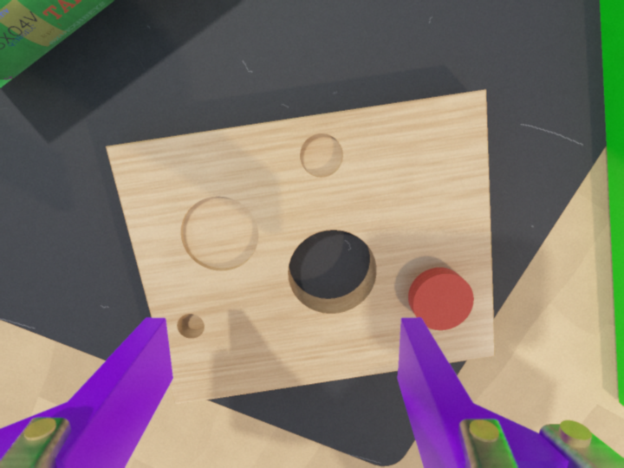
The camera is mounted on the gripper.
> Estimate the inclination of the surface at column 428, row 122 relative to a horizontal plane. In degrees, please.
0°
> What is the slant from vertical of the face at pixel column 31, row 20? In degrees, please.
22°
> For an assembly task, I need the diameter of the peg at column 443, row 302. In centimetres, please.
2 cm
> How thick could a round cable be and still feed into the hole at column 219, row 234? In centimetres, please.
3 cm
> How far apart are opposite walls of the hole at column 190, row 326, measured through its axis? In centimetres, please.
1 cm
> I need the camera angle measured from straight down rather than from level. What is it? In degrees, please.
15°
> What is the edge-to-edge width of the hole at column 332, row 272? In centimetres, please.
3 cm
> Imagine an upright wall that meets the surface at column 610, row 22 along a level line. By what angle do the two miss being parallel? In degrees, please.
0°
